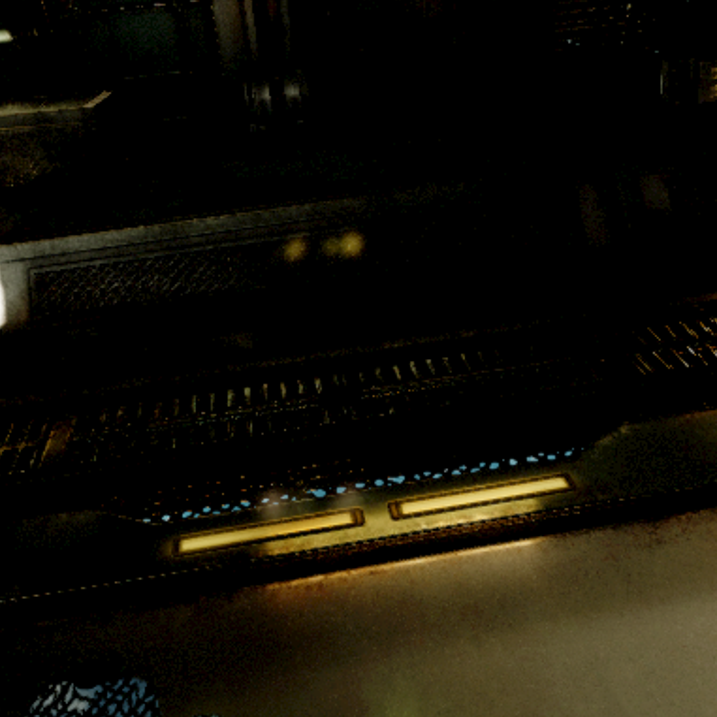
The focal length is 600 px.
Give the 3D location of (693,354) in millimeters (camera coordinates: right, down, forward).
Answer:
(1468, -15, 2783)

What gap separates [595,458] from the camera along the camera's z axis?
227 cm

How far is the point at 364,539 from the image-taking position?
79.3 inches

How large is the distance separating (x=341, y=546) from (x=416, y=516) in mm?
282

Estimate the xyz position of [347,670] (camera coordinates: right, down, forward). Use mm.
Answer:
(-40, 886, 1710)

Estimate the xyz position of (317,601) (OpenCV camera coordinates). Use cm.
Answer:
(-14, 76, 189)

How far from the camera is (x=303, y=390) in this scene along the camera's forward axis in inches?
106

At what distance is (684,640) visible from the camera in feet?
5.78

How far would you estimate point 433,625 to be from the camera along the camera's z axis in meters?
1.81

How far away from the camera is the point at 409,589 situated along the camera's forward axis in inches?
75.2

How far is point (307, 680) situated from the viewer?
5.55 ft

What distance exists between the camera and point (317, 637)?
1791 mm

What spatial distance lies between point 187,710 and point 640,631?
1.30 meters

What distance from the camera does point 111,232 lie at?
321cm

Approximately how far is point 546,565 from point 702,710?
51 centimetres
